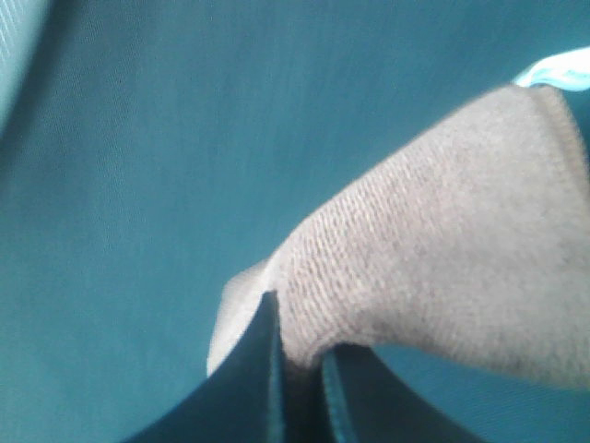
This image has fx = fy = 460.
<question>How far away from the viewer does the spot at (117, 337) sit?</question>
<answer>42.0 cm</answer>
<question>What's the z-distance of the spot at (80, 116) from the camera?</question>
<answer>45.3 cm</answer>
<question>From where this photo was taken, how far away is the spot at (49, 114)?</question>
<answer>45.5 cm</answer>
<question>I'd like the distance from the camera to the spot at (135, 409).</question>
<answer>40.4 cm</answer>
